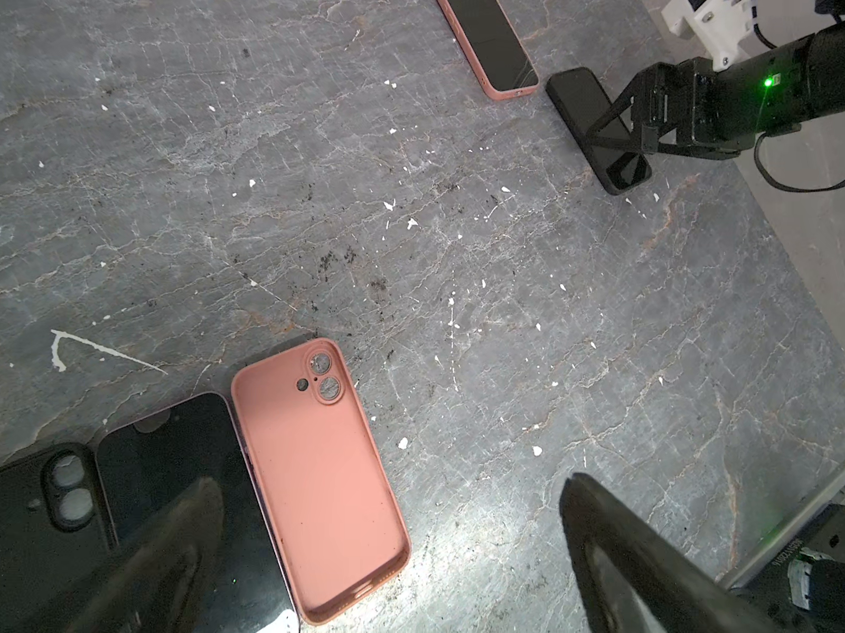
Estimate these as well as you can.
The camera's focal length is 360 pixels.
Query: Could you estimate how far the empty black case at <13, 537> is from the camera?
Options: 0.094m | 0.360m | 0.704m | 0.184m
Result: 0.184m
Query: Find the true width of the empty pink case at <321, 471>.
Options: 0.041m | 0.078m
Result: 0.078m
Query: Please tell me the depth of the empty pink case at <321, 471> as seen from the camera.
Options: 0.234m | 1.023m | 0.489m | 2.141m
Result: 0.234m
